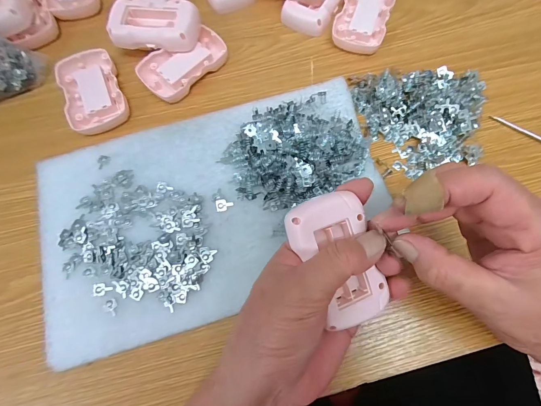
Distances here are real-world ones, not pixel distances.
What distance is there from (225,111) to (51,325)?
0.23 m

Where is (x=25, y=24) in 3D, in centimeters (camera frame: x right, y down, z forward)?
(-25.2, -18.6, 34.5)

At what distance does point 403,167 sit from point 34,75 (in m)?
0.39

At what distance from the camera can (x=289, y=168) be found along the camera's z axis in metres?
0.26

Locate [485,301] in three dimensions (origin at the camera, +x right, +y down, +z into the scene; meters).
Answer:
(0.114, 0.052, 0.151)

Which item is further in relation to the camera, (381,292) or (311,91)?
(311,91)

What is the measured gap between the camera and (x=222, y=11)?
35.3 centimetres

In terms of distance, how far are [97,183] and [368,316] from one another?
26.4cm

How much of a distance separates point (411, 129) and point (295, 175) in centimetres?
12.9

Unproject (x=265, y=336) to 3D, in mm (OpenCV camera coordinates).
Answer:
(-2, 72, 166)

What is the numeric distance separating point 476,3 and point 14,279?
558mm

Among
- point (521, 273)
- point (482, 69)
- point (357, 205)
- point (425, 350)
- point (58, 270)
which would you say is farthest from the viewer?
point (482, 69)

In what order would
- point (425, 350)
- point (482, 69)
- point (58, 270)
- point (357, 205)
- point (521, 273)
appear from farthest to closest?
1. point (482, 69)
2. point (58, 270)
3. point (425, 350)
4. point (357, 205)
5. point (521, 273)

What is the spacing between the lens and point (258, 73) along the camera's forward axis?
12.86 inches

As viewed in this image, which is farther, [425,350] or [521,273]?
[425,350]

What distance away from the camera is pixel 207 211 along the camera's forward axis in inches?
11.00

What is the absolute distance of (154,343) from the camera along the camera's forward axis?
256 mm

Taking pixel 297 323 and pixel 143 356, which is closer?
pixel 297 323

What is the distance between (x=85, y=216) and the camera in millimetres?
292

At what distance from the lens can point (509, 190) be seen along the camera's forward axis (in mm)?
135

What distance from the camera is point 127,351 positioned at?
0.26m

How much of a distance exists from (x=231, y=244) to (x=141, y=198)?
0.312ft

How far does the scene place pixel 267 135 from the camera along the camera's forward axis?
273mm
